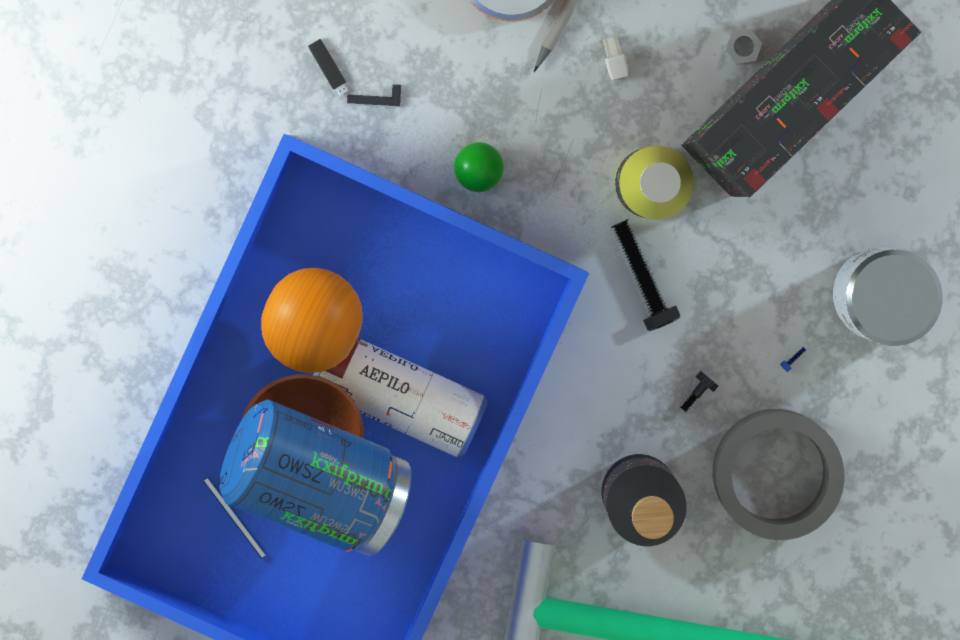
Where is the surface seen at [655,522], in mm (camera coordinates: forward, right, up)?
(2595, 128, -148)

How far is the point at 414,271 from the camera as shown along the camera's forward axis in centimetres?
281.7

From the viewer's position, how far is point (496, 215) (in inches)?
110.94

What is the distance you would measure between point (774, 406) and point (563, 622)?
9.46 inches

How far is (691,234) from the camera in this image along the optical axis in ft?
9.247

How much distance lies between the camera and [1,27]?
281.2cm

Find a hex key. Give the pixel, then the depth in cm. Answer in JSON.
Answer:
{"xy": [378, 99], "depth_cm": 280.8}

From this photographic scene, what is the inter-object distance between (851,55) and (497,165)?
0.323 m

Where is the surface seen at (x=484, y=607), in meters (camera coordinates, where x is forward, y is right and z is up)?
(2.830, 0.004, -0.229)

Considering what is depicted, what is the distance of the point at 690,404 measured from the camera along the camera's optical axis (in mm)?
2812

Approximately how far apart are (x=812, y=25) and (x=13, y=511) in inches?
29.23

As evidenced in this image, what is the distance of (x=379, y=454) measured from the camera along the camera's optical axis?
106.69 inches

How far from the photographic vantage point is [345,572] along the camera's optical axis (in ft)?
9.270

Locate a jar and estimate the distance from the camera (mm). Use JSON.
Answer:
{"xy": [315, 479], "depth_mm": 2676}

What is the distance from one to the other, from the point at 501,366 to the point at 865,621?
1.165ft

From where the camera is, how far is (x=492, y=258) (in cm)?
281.6
